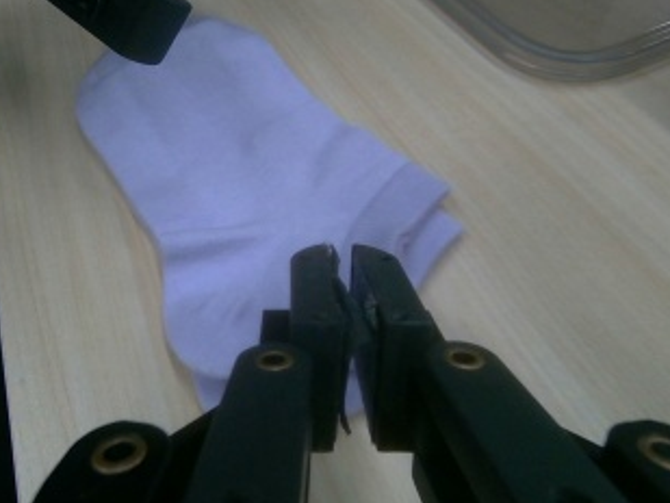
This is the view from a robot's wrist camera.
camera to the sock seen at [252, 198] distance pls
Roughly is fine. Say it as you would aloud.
One hundred sixty-five millimetres.
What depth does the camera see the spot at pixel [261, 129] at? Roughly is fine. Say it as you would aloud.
One hundred eighty-three millimetres.
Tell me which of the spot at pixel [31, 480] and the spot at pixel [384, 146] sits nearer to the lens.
The spot at pixel [31, 480].
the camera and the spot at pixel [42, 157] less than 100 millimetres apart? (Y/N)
N.
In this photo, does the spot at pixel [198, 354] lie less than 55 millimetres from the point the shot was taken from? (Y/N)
N.
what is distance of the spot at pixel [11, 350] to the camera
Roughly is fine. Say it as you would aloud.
One hundred thirty-four millimetres.
